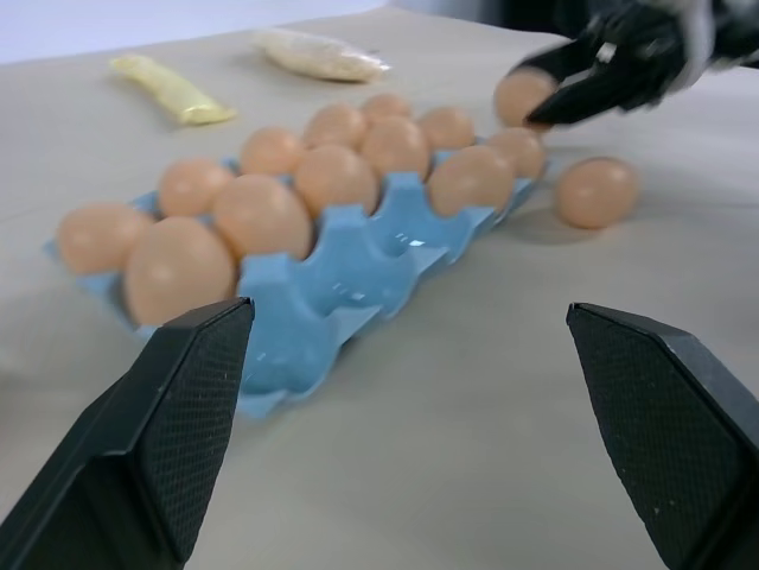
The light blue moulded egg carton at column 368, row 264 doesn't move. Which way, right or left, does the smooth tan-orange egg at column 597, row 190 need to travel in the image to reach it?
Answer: left
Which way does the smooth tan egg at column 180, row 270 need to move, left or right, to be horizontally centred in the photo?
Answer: right
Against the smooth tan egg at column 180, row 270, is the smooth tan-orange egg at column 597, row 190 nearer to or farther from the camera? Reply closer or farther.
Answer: farther
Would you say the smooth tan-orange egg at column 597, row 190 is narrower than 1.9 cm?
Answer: no
